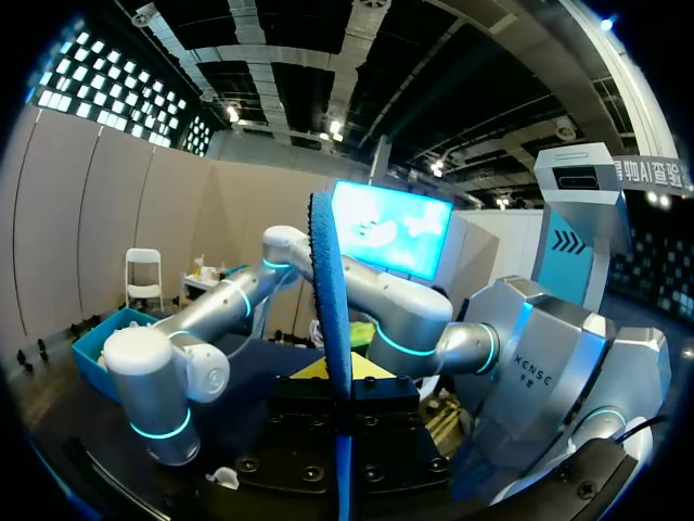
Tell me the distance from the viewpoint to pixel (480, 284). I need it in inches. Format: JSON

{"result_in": 101.5}

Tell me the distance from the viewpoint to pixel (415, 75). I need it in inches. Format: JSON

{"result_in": 120.7}

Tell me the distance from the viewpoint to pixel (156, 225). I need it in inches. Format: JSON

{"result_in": 74.0}

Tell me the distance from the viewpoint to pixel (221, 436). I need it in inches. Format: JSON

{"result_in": 17.5}

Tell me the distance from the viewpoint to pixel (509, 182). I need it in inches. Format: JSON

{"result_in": 207.7}

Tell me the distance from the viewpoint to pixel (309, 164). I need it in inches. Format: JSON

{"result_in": 267.2}

